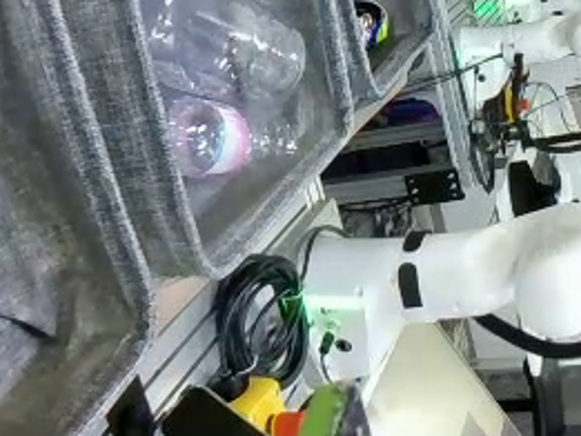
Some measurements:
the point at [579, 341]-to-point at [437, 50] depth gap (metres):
1.061
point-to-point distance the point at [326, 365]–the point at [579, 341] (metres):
0.322
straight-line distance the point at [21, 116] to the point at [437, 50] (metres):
1.703
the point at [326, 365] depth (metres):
1.026
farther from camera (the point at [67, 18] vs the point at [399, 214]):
point at [399, 214]
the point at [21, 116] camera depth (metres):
0.395
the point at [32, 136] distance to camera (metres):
0.399
